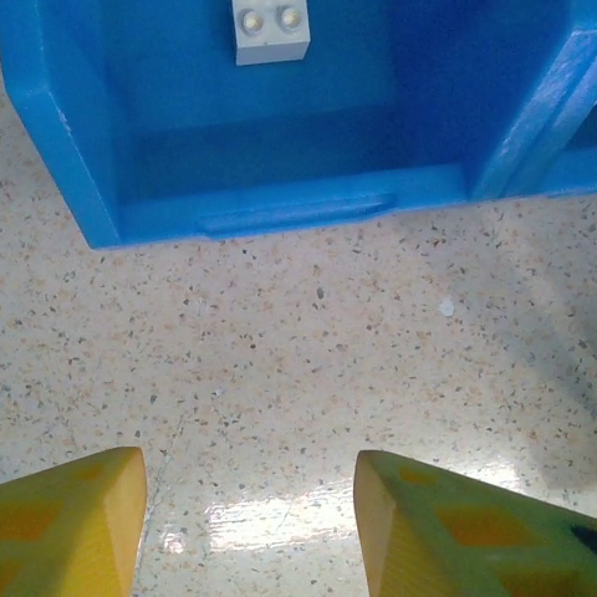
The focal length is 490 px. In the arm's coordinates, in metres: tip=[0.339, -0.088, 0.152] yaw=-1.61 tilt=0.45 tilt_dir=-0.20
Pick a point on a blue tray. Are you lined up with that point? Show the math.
Blue tray: at (418, 105)
Spot straight below the gripper: (228, 362)
Gap right in the image ≈ 0.083 m
Gap up in the image ≈ 0.117 m
Image right, in the arm's axes = (cos(yaw), sin(yaw)) = (cos(-1.61), sin(-1.61)) = (-0.039, -0.999)
Image up, in the arm's axes = (-sin(yaw), cos(yaw)) = (0.999, -0.039)
Move = gap right × image right + gap up × image up = 0.083 × (-0.039, -0.999) + 0.117 × (0.999, -0.039) = (0.114, -0.087) m
New position = tip + move = (0.339, -0.088) + (0.114, -0.087) = (0.453, -0.175) m
Distance to move = √(0.114² + (-0.087)²) = 0.143 m
Lined up (within 0.02 m)? 0.143 ≥ 0.02, so no
